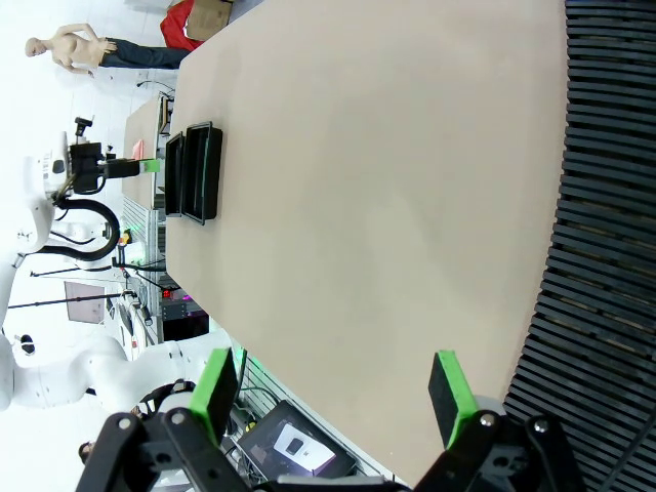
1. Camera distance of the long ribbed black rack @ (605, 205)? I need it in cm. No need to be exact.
18 cm
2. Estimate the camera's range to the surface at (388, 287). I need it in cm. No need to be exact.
35 cm
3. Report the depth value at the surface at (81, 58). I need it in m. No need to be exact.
2.19 m
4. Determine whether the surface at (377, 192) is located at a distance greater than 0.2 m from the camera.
yes
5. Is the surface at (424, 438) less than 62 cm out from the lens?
yes
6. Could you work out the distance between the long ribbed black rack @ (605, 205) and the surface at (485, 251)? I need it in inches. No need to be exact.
4 in
